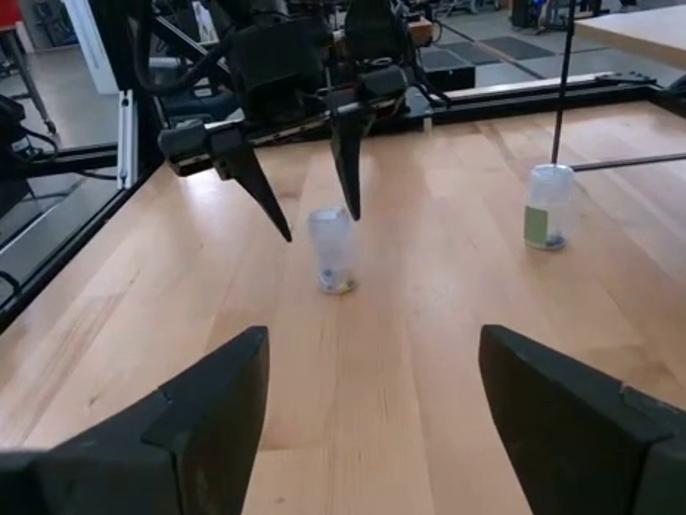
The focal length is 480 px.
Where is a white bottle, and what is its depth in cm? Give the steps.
Location: (552, 176)
Edges: (545, 249), (551, 166)
Apparent size = sqrt((551 - 545)**2 + (249 - 166)**2) = 83 px
True size ~ 6.5 cm
Depth = focal length * true size / apparent size = 480 * 6.5 / 83 = 37.6 cm
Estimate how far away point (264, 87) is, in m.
0.327
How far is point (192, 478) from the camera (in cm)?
6.1
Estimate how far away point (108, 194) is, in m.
0.644
